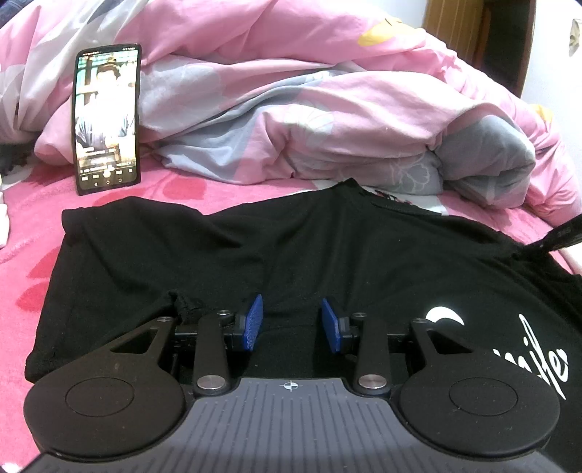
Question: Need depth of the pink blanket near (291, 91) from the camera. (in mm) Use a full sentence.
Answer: From the viewpoint of this photo, the pink blanket near (291, 91) is 248 mm away.

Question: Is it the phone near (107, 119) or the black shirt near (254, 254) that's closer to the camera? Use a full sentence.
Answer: From the camera's viewpoint, the closer of the phone near (107, 119) and the black shirt near (254, 254) is the black shirt.

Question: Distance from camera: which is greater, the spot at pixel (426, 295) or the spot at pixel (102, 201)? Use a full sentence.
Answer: Of the spot at pixel (426, 295) and the spot at pixel (102, 201), the one farther from the camera is the spot at pixel (102, 201).

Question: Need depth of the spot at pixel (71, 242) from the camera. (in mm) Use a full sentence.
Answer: The camera sees the spot at pixel (71, 242) at a depth of 146 mm.

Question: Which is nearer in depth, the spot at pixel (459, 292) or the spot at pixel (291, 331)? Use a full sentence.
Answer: Of the spot at pixel (459, 292) and the spot at pixel (291, 331), the one in front from the camera's view is the spot at pixel (291, 331).

